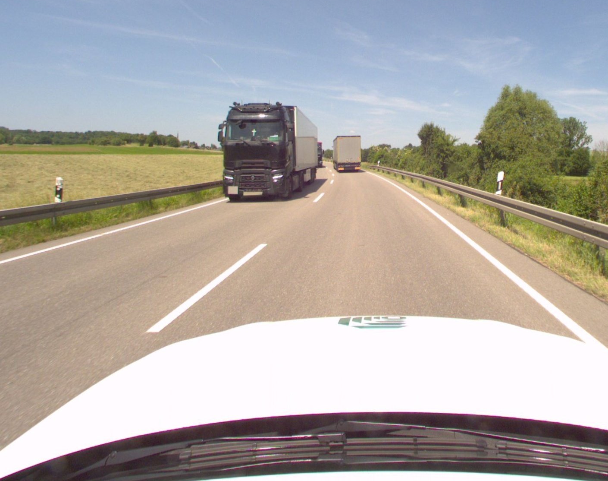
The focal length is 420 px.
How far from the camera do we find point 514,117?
58.7 metres

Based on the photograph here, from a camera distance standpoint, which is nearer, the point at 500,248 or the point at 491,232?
the point at 500,248

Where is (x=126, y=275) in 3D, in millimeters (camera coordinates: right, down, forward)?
(-2387, 417, 6432)

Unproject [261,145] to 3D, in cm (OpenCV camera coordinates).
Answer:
(-166, -381, 1700)

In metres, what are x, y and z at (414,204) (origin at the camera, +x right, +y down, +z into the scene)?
(3.71, -1.14, 13.63)

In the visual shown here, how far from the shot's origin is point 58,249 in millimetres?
8491

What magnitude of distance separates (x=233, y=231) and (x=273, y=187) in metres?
7.76

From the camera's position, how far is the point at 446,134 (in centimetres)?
3926

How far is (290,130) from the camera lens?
58.6ft

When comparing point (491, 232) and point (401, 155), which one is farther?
point (401, 155)

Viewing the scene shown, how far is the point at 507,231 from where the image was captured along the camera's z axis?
8267mm

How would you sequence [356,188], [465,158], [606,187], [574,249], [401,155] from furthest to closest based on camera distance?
[401,155], [465,158], [356,188], [606,187], [574,249]

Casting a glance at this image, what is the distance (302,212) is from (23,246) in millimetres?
6499

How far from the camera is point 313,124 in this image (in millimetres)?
27831

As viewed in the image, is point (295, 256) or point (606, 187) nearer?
point (295, 256)

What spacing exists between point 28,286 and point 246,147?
38.5 ft

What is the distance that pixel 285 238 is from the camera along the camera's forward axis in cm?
865

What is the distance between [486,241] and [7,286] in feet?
23.4

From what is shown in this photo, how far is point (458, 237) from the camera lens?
7.76m

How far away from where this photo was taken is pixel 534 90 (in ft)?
198

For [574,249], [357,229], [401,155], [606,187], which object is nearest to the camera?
[574,249]

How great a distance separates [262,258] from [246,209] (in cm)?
762

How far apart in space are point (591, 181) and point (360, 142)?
31.3 meters
